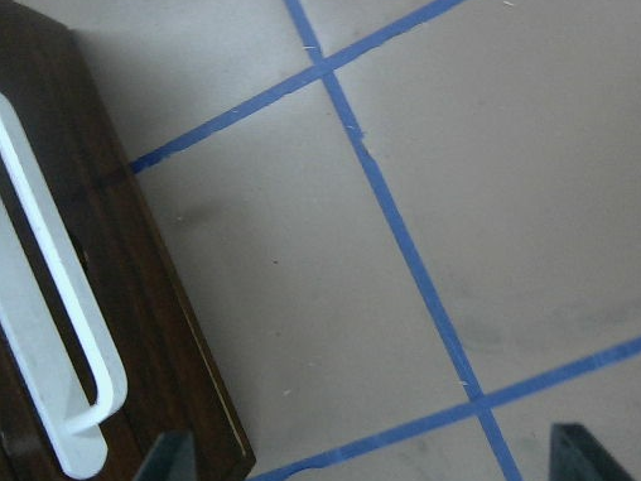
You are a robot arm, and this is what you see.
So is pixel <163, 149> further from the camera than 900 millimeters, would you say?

No.

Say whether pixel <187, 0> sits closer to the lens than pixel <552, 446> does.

No.

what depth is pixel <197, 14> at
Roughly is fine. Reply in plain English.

About 406 millimeters from the camera.

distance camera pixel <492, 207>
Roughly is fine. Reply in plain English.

It's 369 millimeters away.

